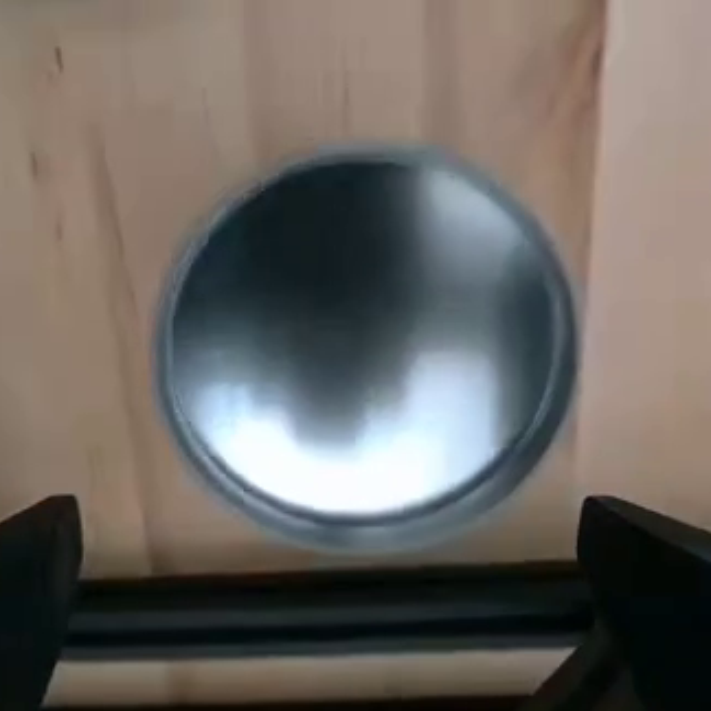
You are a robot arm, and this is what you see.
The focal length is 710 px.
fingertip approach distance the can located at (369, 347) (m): 0.098
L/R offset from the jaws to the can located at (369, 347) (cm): right 1.6
